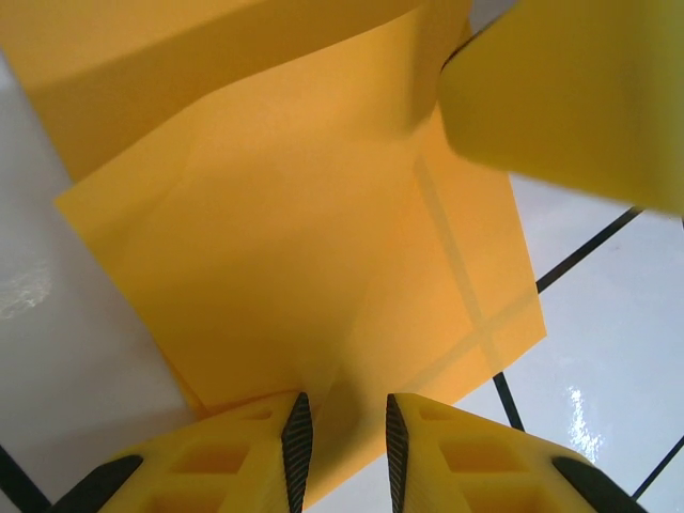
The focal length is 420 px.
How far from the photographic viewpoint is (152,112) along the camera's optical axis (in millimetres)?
75

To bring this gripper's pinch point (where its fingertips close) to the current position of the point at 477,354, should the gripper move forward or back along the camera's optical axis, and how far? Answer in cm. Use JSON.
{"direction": "forward", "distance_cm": 2.1}

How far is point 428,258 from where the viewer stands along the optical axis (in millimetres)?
104

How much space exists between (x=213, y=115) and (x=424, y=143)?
4.9cm

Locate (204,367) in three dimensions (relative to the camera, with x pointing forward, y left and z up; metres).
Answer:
(0.083, 0.027, -0.021)

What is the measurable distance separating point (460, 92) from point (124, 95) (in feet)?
0.19

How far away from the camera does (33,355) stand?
0.234 ft

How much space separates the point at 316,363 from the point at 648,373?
0.431 feet

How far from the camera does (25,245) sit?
6.9 centimetres

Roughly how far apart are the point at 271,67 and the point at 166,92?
21 millimetres

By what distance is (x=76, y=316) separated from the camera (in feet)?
0.24

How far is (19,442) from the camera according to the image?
0.235 ft

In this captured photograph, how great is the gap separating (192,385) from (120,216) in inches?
1.37

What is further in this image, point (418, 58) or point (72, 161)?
point (418, 58)

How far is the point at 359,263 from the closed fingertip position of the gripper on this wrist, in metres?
0.03

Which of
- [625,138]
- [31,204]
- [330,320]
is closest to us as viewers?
[625,138]

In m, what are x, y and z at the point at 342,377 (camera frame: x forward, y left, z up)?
(0.097, -0.001, -0.027)

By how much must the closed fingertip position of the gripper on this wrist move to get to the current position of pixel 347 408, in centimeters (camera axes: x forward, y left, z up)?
(0.5, 0.0, -0.1)

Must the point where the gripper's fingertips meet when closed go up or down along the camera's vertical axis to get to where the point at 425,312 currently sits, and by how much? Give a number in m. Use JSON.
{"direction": "up", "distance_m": 0.021}

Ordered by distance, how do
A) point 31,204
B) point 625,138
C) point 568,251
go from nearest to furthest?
point 625,138, point 31,204, point 568,251

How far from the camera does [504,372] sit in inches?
4.71

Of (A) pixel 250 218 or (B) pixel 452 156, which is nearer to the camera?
(A) pixel 250 218

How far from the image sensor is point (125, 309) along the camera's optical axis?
0.08 m

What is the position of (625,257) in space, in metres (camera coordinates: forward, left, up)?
(0.139, -0.095, 0.001)

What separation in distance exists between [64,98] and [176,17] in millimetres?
24

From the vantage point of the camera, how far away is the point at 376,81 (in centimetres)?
9.2

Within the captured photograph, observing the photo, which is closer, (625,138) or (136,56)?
(625,138)
